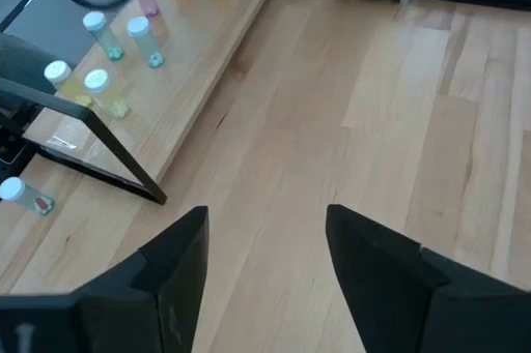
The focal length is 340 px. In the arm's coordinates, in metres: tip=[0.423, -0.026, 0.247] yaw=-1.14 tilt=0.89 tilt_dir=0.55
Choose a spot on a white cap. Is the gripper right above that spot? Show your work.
White cap: at (14, 186)
Going straight down, the gripper lands at: (286, 312)
Gap right in the image ≈ -0.288 m
Gap up in the image ≈ 0.123 m
Image right, in the arm's axes = (cos(yaw), sin(yaw)) = (cos(-1.14), sin(-1.14)) = (0.418, -0.909)
Image up, in the arm's axes = (-sin(yaw), cos(yaw)) = (0.909, 0.418)
Move = gap right × image right + gap up × image up = -0.288 × (0.418, -0.909) + 0.123 × (0.909, 0.418) = (-0.009, 0.313) m
Target = tip + move = (0.423, -0.026) + (-0.009, 0.313) = (0.414, 0.287) m
Distance to move = √((-0.009)² + 0.313²) = 0.313 m
Lined up (within 0.02 m)? 0.313 ≥ 0.02, so no
